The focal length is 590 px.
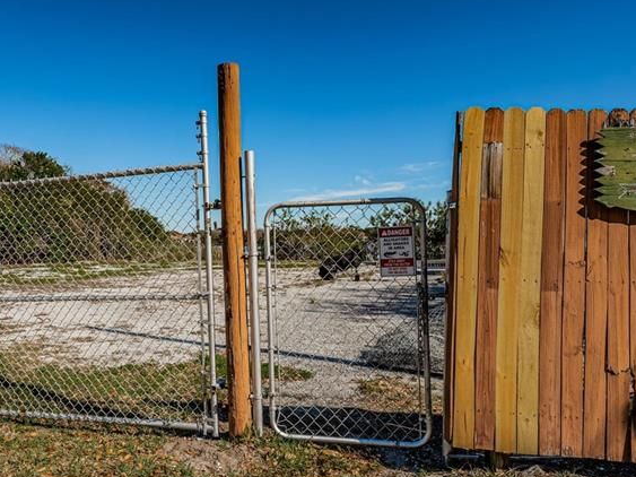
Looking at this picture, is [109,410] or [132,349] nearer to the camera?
[109,410]

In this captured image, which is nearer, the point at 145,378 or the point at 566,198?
the point at 566,198

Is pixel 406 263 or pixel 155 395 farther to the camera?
pixel 155 395

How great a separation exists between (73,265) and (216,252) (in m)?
1.55

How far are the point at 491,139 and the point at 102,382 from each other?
4526 mm

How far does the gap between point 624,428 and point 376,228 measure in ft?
6.24

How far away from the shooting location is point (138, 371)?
6675mm

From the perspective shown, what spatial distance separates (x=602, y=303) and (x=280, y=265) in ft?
11.1

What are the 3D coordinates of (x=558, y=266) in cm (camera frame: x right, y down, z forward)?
(147, 16, 405)

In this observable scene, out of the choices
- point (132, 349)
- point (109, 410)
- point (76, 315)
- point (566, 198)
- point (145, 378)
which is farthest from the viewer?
point (76, 315)

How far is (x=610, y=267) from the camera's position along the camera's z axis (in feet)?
13.3

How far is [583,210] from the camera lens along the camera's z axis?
13.3 ft

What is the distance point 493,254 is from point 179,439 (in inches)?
104

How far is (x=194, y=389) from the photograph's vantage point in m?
5.93

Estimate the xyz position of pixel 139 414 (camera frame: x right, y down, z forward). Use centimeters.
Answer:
(-156, 153, 503)

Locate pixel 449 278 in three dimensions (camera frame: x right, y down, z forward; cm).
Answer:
(84, 26, 416)

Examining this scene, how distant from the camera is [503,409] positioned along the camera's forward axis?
161 inches

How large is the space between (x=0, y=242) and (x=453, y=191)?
4434mm

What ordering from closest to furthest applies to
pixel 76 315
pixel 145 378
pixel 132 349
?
pixel 145 378
pixel 132 349
pixel 76 315

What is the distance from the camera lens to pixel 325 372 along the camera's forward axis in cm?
685

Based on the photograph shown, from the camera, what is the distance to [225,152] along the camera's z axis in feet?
14.0

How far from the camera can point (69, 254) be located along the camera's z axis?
6.12 metres

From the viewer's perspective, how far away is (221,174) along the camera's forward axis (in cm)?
427
